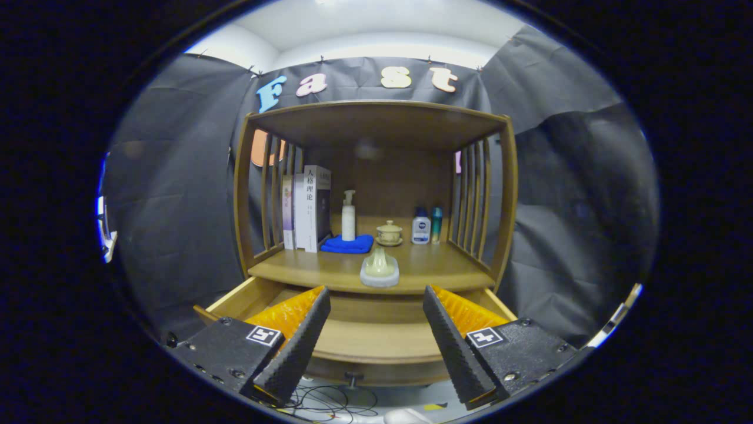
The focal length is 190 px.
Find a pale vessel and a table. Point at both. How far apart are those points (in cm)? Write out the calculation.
Pale vessel: at (379, 268), depth ≈ 33.2 cm
Table: at (435, 268), depth ≈ 41.6 cm
Offset across the image ≈ 13.4 cm
Depth offset = 41.6 − 33.2 = 8.4 cm
Distance = √(offset across the image² + depth offset²) = √(13.4² + 8.4²) = 15.8 cm
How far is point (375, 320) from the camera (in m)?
0.34
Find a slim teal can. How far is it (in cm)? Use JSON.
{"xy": [436, 225], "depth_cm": 63.0}
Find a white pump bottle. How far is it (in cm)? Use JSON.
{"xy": [348, 215], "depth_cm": 60.6}
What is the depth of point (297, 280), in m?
0.32
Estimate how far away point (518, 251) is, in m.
0.78
